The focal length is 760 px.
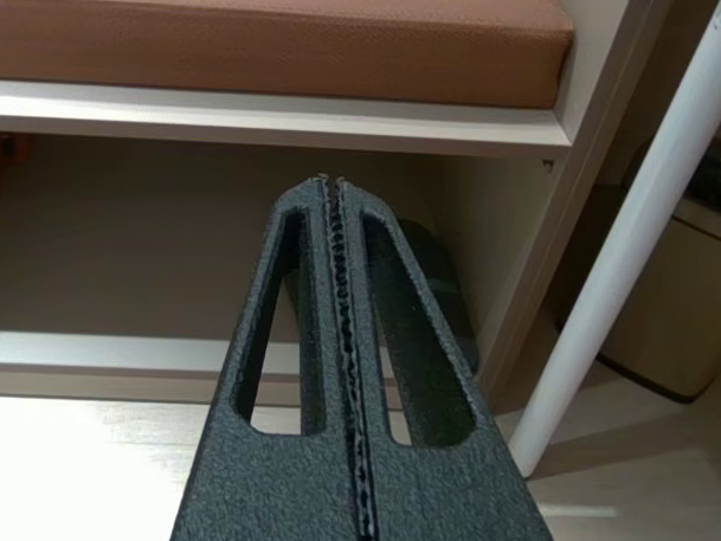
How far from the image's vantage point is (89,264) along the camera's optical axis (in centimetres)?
101.4

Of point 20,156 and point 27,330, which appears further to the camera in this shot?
point 20,156

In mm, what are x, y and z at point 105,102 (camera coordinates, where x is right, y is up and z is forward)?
(-236, 155, 675)

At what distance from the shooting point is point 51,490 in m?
0.845

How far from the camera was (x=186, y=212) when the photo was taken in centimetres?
110.9

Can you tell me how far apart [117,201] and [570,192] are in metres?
0.657

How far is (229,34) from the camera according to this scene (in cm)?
67.5

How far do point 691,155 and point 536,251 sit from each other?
0.214 m

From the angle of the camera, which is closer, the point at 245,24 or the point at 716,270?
the point at 245,24

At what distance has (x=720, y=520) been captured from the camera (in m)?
0.971

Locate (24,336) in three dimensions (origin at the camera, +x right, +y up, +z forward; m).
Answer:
(-0.428, -0.085, 0.920)

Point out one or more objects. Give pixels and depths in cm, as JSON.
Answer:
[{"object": "bin", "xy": [714, 266], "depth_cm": 94.4}]

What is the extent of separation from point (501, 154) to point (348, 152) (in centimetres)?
54.8

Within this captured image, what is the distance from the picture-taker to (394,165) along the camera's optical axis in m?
1.254

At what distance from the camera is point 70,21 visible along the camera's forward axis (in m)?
0.648

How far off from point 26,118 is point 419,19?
366mm

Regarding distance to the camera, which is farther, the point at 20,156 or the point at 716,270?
the point at 20,156

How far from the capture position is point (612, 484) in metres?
0.979
